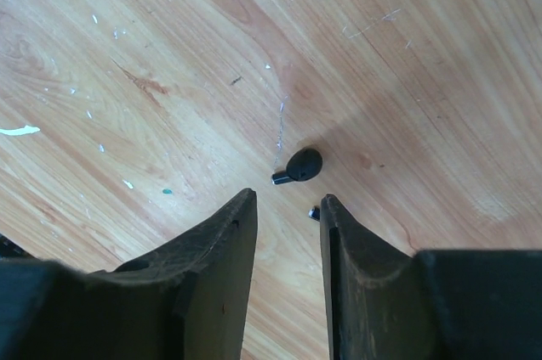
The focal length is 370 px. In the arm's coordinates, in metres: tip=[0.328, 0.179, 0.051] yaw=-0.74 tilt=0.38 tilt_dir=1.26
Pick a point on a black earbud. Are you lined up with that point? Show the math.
Black earbud: pixel (304, 165)
Where the gripper would land: (299, 161)
Offset right in the picture ~ 0.002 m
Offset up in the picture ~ -0.002 m
Picture right, in the arm's axes = (cos(yaw), sin(yaw)) = (cos(-0.74), sin(-0.74)) = (0.738, -0.674)
Picture up, in the arm's axes = (-sin(yaw), cos(yaw)) = (0.674, 0.738)
Move = offset right * picture right + offset up * picture up = 0.002 * (0.738, -0.674) + (-0.002) * (0.674, 0.738) = (0.000, -0.003) m
Target = tip + move = (0.328, 0.179) + (0.000, -0.003) = (0.328, 0.176) m
Length of the move = sqrt(0.000**2 + (-0.003)**2) = 0.003 m
Lined up (within 0.02 m)? 0.003 < 0.02, so yes
